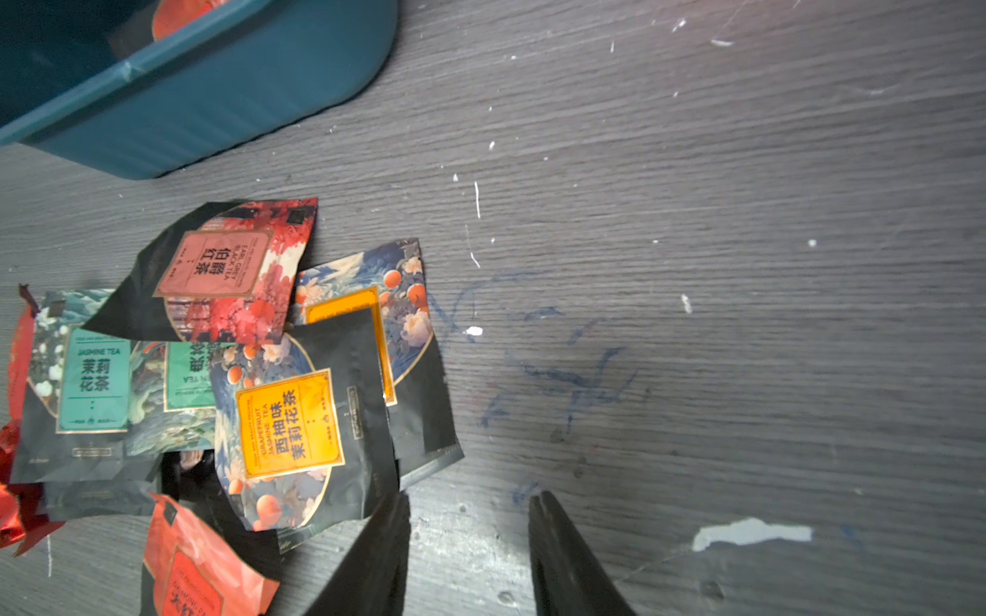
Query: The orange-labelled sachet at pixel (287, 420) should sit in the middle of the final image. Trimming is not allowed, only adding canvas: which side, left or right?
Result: Left
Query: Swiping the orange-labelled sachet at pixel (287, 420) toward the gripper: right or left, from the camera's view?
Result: Right
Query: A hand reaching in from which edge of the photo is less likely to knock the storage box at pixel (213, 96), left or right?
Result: Right
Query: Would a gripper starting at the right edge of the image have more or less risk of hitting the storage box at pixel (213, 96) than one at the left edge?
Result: Less
